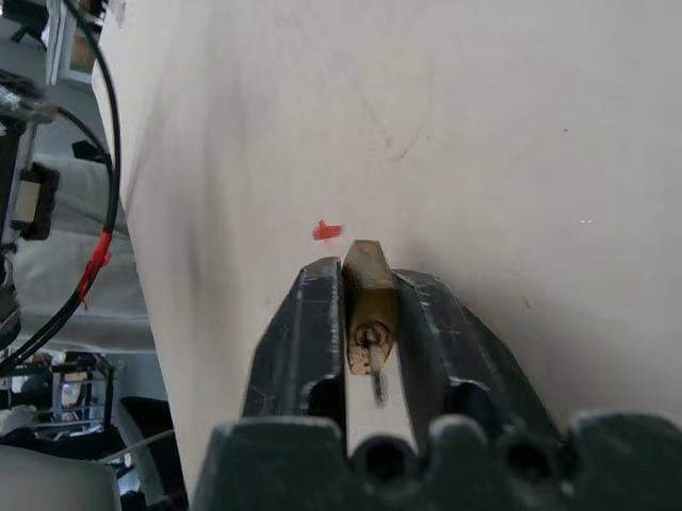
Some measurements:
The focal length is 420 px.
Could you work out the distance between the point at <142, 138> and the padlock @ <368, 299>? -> Approximately 32.5 centimeters.
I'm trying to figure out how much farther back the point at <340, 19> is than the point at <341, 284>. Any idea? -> I'd say 5.0 centimeters.
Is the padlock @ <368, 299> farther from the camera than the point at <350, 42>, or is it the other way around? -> It's the point at <350, 42>.
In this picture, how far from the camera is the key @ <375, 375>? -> Somewhere near 9.8 centimeters.
